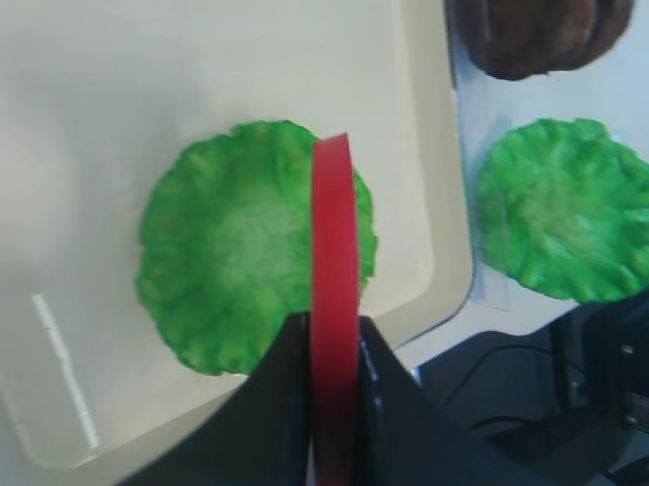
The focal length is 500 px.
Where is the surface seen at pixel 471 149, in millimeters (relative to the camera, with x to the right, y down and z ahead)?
(89, -43, 304)

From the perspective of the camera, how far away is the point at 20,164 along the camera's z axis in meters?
0.20

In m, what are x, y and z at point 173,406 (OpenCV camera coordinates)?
(-0.073, 0.089, 0.240)

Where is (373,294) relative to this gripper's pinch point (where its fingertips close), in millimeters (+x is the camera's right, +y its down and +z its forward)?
(27, 16, 171)

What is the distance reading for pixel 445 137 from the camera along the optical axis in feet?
0.92

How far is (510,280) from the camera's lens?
1.158ft

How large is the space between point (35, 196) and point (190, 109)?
74mm

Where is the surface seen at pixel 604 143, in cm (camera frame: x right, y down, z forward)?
(14.8, -4.1, 26.6)

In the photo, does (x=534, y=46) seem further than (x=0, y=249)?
Yes

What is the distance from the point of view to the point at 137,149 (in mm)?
220

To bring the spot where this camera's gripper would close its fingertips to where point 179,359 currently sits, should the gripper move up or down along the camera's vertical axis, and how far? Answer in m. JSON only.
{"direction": "down", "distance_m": 0.033}

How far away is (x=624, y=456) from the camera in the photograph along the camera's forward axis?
0.45 m

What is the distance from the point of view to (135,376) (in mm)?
229

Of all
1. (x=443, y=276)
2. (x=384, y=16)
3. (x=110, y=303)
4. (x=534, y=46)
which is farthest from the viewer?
(x=443, y=276)

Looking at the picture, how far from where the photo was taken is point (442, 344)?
0.33 meters

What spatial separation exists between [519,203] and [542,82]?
0.306ft

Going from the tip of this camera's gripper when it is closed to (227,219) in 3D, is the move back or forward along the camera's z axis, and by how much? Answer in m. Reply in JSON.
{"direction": "forward", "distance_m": 0.099}

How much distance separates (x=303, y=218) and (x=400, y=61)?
11.2cm

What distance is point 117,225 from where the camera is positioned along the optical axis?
0.22 m

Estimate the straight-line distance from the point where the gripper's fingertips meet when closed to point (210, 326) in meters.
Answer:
0.12

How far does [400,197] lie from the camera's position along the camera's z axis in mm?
294

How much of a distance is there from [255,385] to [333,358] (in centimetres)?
1.4

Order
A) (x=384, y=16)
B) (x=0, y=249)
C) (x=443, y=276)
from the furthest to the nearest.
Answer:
(x=443, y=276) > (x=384, y=16) > (x=0, y=249)

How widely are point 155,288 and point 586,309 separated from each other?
0.37 m

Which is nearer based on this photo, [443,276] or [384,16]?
[384,16]

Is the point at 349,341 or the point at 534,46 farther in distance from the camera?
the point at 534,46

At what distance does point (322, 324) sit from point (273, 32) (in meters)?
0.19
